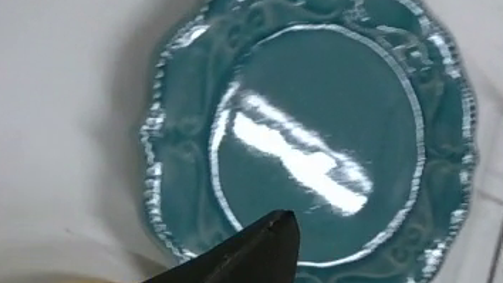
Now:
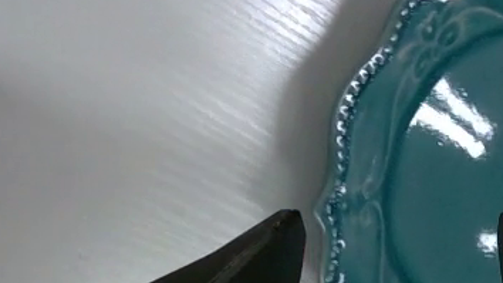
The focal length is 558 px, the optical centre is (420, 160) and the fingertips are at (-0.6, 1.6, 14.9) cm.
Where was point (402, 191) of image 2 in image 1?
[222, 143]
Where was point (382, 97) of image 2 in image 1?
[198, 54]
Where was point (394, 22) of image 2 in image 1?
out of view
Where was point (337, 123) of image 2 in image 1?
[155, 65]
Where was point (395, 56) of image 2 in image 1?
[207, 23]
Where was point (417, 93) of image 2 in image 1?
[232, 61]
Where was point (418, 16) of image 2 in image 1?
out of view
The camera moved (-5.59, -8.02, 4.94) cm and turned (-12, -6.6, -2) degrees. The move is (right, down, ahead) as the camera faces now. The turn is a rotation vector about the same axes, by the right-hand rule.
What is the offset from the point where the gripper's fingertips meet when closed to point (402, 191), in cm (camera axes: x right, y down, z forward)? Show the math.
In image 1: (222, 143)
Lens distortion: small
Corrected for the turn = (222, 143) rotated by (12, 6.6, 2) degrees = (290, 20)
Parallax in y = 20 - 191 = -171 px
Pixels from centre = 20 - 160 = -140 px
Depth = (focal length * move down - pixels from centre * move ahead) / parallax = (558 * (-8.02) - (-140) * 4.94) / (-171) = (-4475.16 - (-691.6)) / (-171) = -3783.56 / (-171) = 22.1 cm
Right of the camera = (x - centre x) * depth / focal length = (402 - 420) * 22.1 / 558 = -0.7 cm
Down from the camera = (y - centre y) * depth / focal length = (191 - 160) * 22.1 / 558 = 1.2 cm
Offset = (right, down, depth) - fingertips = (-0.7, 1.2, 22.1) - (-0.6, 1.6, 14.9) = (-0.1, -0.4, 7.2) cm
Is that point where the fingertips would close? no
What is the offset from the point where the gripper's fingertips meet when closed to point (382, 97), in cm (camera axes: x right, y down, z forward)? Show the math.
In image 1: (198, 54)
Lens distortion: small
Corrected for the turn = (198, 54) rotated by (12, 6.6, 2) degrees = (264, -74)
Parallax in y = -74 - 97 = -171 px
Pixels from centre = -74 - 160 = -234 px
Depth = (focal length * move down - pixels from centre * move ahead) / parallax = (558 * (-8.02) - (-234) * 4.94) / (-171) = (-4475.16 - (-1155.96)) / (-171) = -3319.2 / (-171) = 19.4 cm
Right of the camera = (x - centre x) * depth / focal length = (382 - 420) * 19.4 / 558 = -1.3 cm
Down from the camera = (y - centre y) * depth / focal length = (97 - 160) * 19.4 / 558 = -2.2 cm
Offset = (right, down, depth) - fingertips = (-1.3, -2.2, 19.4) - (-0.6, 1.6, 14.9) = (-0.7, -3.8, 4.5) cm
Is that point where the fingertips would close? no
